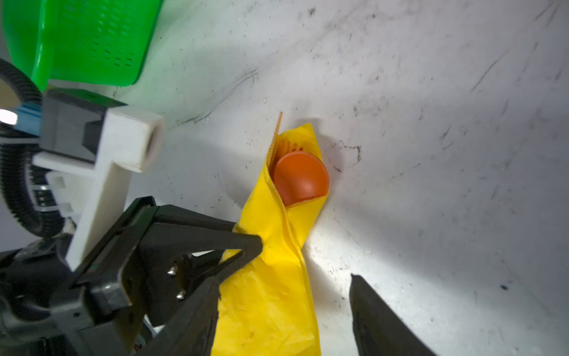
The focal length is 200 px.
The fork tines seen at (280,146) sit 86 millimetres from the gripper's fingertips.
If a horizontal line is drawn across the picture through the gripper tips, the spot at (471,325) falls below it.
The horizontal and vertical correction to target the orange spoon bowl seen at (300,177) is 15 millimetres right and 21 millimetres up.
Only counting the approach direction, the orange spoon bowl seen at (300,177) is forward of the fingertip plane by 63 millimetres.
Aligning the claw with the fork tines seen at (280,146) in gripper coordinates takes 2 millimetres right and 38 millimetres up.
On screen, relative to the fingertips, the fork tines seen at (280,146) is higher.
